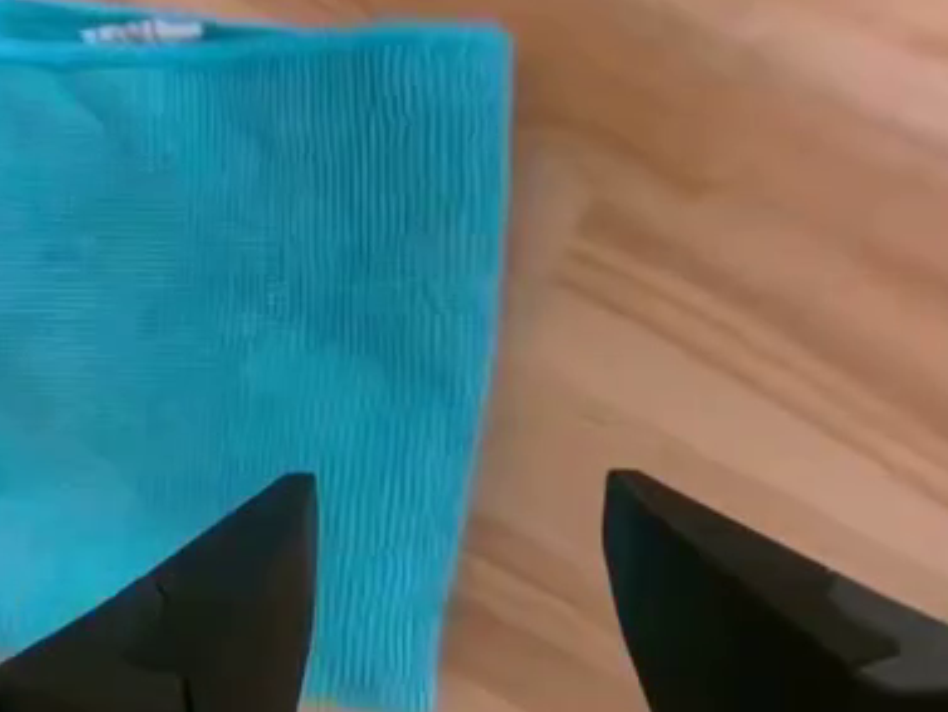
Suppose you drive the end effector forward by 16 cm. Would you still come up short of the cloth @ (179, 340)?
Nope.
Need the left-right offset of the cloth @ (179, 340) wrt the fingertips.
Left 0.061 m.
